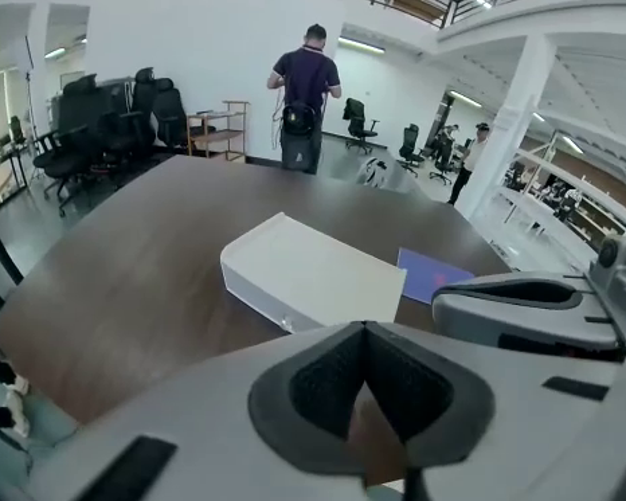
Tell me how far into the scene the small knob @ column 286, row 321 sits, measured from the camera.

0.27 m

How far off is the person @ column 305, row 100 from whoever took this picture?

1.32 m

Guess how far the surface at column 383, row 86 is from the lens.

3.71 m

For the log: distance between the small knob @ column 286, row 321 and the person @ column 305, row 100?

1.62 m

